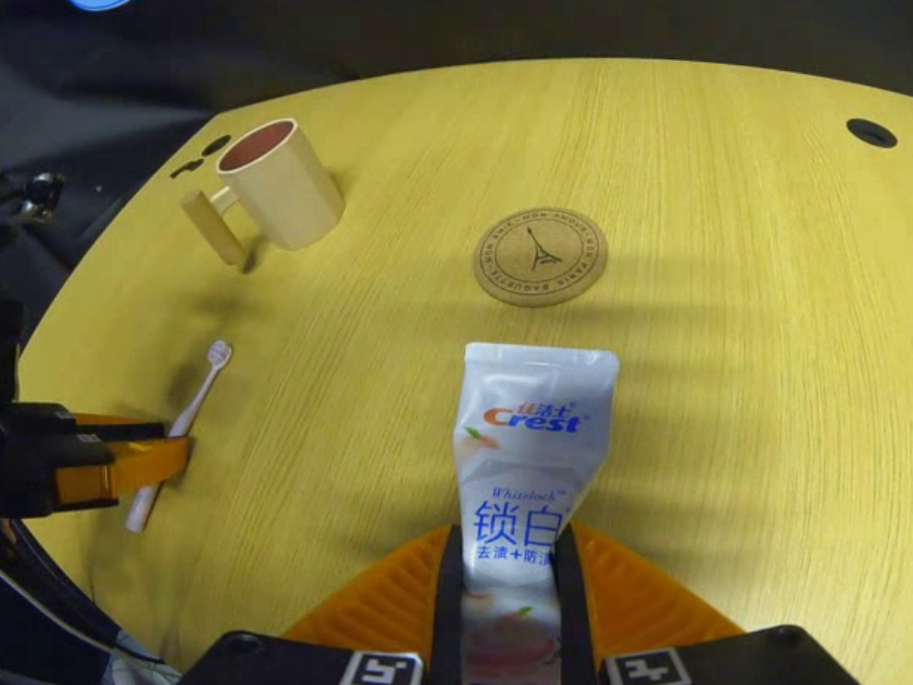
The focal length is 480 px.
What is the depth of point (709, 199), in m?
0.335
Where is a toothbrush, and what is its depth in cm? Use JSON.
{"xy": [215, 352], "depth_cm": 32.3}
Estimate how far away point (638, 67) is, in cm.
48.7
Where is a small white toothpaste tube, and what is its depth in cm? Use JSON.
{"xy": [538, 389], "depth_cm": 14.0}
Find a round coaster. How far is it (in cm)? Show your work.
Position in the image: (544, 248)
Edge pixels: (475, 257), (605, 257)
Size in the image = 605 - 475 = 130 px
Physical size ≈ 9.3 cm
Distance = focal length × physical size / size in the image = 480 × 9.3 / 130 = 34.3 cm
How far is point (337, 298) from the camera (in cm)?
34.7
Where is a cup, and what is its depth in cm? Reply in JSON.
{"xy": [269, 166], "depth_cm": 31.8}
